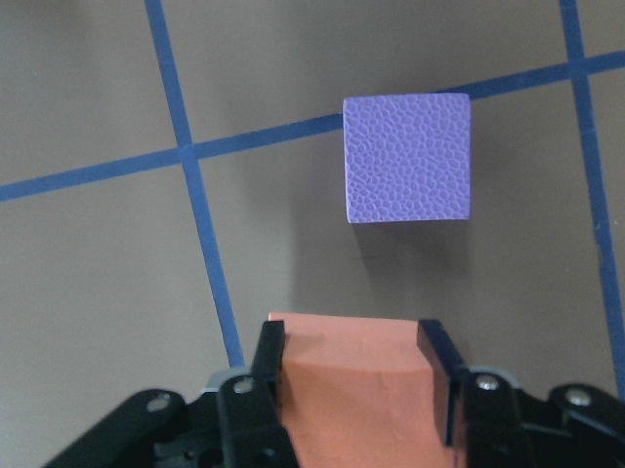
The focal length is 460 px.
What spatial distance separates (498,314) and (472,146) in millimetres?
106

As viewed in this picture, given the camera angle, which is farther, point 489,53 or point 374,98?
point 489,53

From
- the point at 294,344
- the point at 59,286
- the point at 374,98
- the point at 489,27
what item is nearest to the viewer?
the point at 294,344

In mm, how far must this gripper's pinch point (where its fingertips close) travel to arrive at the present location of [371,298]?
130

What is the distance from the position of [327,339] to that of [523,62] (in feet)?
0.689

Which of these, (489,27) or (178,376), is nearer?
(489,27)

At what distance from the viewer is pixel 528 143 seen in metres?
0.274

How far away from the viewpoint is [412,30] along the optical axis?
268 mm

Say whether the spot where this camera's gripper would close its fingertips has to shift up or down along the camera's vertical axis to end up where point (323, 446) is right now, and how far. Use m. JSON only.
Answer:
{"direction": "down", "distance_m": 0.032}

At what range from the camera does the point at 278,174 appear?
11.05 inches

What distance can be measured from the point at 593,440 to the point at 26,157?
0.320m

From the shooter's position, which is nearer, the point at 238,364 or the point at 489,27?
the point at 489,27

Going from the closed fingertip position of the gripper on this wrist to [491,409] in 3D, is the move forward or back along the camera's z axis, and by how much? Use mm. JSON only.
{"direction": "back", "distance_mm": 61}

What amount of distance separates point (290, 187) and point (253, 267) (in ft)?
0.183

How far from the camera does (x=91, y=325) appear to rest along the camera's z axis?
0.296 meters

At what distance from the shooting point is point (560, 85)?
26.9cm

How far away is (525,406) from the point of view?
0.108 m

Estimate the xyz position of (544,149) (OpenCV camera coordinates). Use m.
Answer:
(0.134, -0.050, 0.274)

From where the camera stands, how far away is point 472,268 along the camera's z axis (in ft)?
0.929

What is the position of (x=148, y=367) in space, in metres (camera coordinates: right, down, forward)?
(-0.112, 0.088, 0.298)

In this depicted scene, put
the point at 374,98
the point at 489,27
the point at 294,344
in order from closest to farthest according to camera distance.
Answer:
the point at 294,344, the point at 374,98, the point at 489,27

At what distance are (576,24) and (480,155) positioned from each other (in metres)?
0.092

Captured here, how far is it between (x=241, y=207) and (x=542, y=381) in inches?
8.65

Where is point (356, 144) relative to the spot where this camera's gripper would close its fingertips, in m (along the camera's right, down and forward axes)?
(0.006, -0.080, 0.058)

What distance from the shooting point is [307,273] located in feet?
0.942

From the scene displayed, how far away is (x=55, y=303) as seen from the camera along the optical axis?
0.969ft

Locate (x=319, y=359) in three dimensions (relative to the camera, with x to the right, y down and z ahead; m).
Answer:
(0.000, 0.041, 0.149)
